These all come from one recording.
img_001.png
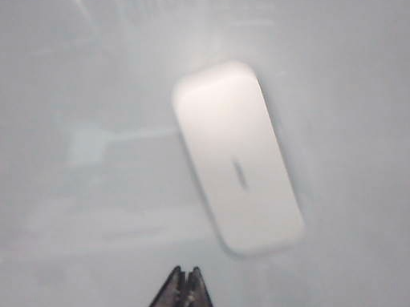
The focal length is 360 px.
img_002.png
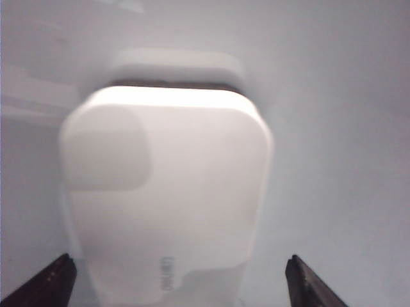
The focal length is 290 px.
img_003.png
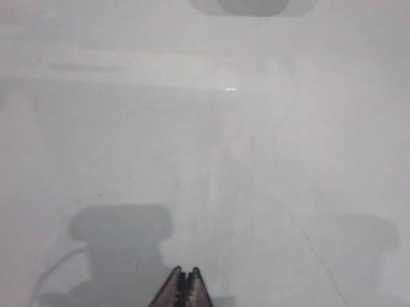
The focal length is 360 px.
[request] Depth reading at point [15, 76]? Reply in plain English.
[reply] About 9 inches.
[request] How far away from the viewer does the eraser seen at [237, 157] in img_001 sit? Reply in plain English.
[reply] 10 inches or so.
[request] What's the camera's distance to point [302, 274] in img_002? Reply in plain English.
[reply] Close to 3 inches.
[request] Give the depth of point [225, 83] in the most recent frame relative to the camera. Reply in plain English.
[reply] I'd estimate 9 inches.
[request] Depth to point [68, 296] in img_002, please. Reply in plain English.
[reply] 4 inches from the camera.
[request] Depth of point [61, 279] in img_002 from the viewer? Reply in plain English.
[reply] Its depth is about 3 inches.
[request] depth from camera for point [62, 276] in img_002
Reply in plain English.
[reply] 3 inches or so.
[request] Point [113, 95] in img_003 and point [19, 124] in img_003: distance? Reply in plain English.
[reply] Roughly 3 inches.
